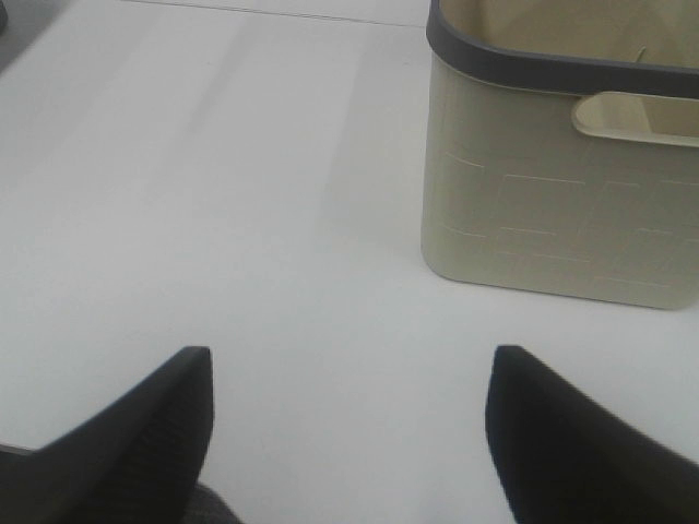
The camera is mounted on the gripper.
- distant one of point (415, 214), the beige basket at pixel (546, 206): point (415, 214)
- depth margin point (377, 107) over point (203, 309) (centimeters): 15.8
- point (415, 439) camera distance (centimeters): 35.4
- depth to point (416, 229) (centimeters): 46.8
- depth reading for point (203, 285) (centimeters): 42.9
- Distance (point (451, 492), the beige basket at pixel (546, 206)) (centimeters): 18.5
- point (416, 229) to point (377, 107) dist (centimeters): 17.1
